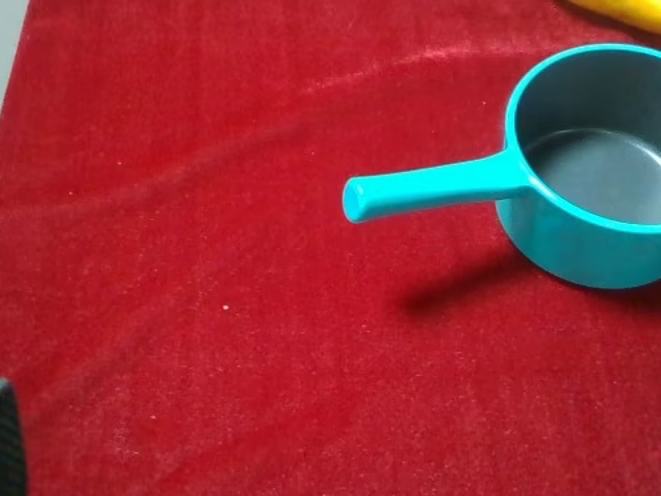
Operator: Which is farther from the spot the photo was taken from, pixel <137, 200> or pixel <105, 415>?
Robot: Pixel <137, 200>
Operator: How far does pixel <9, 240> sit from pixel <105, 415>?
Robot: 11.3 cm
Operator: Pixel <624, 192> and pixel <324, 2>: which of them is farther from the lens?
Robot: Pixel <324, 2>
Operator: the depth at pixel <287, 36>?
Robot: 49.8 cm
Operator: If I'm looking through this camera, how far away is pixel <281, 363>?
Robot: 39.1 cm
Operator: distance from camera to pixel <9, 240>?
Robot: 42.6 cm
